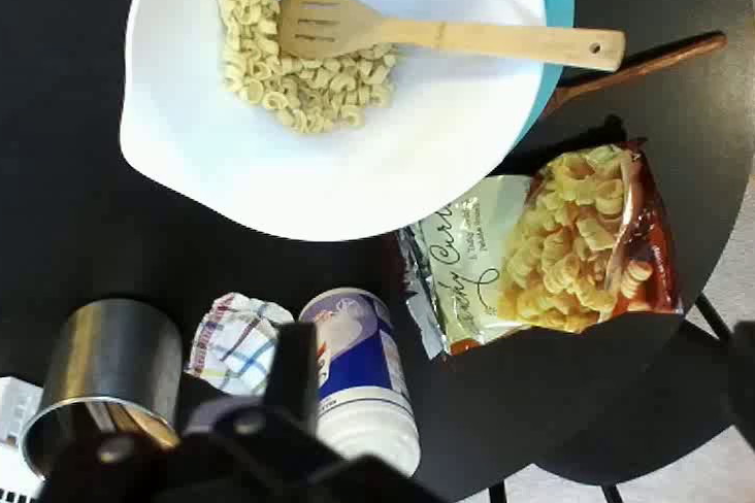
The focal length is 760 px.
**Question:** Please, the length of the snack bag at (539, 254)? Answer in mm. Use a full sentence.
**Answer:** At full length, the snack bag at (539, 254) measures close to 278 mm.

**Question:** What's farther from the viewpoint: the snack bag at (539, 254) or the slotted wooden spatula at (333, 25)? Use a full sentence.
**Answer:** Comparing how far the snack bag at (539, 254) and the slotted wooden spatula at (333, 25) are from the camera, the farther is the snack bag.

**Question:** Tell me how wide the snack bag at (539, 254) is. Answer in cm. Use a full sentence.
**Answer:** Edge to edge, the snack bag at (539, 254) spans 16.3 cm.

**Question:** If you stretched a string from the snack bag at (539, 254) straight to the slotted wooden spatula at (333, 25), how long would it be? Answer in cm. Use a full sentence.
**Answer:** distance from the snack bag at (539, 254) to the slotted wooden spatula at (333, 25) is roughly 31.6 cm

